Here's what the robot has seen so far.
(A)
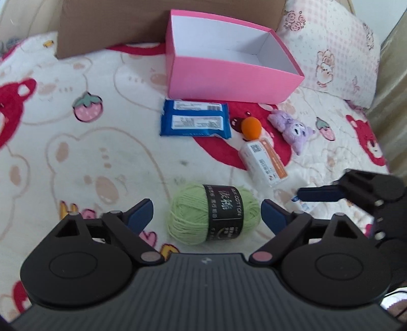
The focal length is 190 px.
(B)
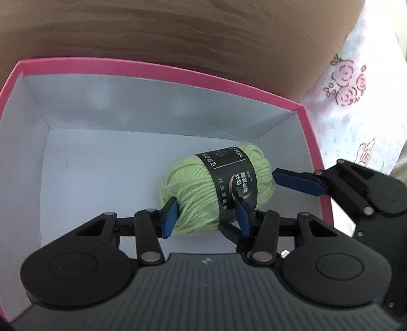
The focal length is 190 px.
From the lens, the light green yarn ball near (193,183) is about 13.7 centimetres away.
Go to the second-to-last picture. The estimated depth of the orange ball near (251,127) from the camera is 34.5 centimetres.
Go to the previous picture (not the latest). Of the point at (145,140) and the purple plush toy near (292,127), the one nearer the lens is the point at (145,140).
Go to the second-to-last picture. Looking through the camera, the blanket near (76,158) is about 25.2 centimetres away.
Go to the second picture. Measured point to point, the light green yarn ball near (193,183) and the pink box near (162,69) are 8.7 centimetres apart.
